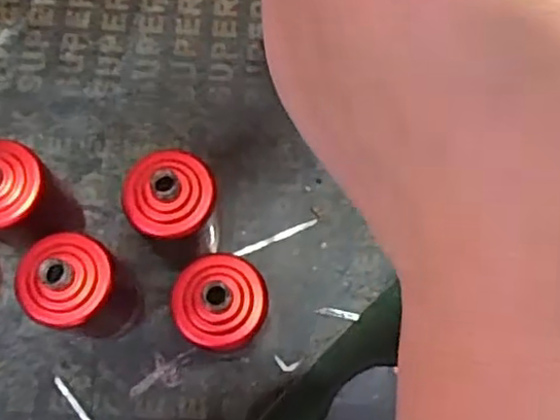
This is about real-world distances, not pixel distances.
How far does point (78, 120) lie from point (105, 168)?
0.222 feet

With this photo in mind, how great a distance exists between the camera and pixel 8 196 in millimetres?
584

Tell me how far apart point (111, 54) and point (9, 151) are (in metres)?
0.249

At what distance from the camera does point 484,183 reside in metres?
0.119

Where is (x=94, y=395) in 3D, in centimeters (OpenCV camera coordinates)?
(-19.4, 19.4, 70.1)

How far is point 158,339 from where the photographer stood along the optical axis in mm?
732

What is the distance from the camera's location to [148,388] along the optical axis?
2.313 ft

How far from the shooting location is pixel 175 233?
586 millimetres

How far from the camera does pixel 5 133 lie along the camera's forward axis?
78.0 centimetres

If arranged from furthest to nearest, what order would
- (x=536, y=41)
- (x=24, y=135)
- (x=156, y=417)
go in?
(x=24, y=135)
(x=156, y=417)
(x=536, y=41)

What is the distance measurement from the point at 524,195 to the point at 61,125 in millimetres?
737

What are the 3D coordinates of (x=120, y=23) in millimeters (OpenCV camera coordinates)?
(-194, -227, 819)

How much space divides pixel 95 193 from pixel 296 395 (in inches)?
12.50

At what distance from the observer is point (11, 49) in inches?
31.75

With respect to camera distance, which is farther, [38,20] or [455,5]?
[38,20]

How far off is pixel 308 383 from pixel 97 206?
0.305 meters

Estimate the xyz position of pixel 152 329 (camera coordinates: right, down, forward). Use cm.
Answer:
(-13.9, 13.1, 73.4)

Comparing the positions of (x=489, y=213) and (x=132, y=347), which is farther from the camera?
(x=132, y=347)

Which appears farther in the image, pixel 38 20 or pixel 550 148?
pixel 38 20

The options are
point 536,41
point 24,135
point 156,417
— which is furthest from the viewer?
point 24,135

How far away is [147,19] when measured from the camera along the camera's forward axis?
2.708 feet

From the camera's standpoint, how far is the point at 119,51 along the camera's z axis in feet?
2.656

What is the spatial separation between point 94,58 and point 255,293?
40.1 centimetres
